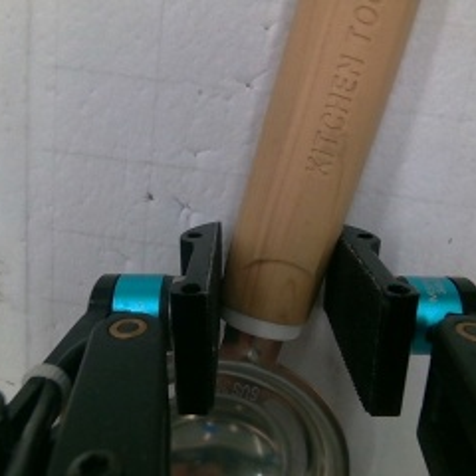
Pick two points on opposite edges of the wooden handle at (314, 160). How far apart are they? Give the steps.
Physical span ≈ 2.0 cm
Endpoints: (258, 143), (360, 175)
Apparent span = √((360 - 258)² + (175 - 143)²) = 107 px
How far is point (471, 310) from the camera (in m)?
0.072
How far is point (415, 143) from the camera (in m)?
0.101
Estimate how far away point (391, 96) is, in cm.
9.8
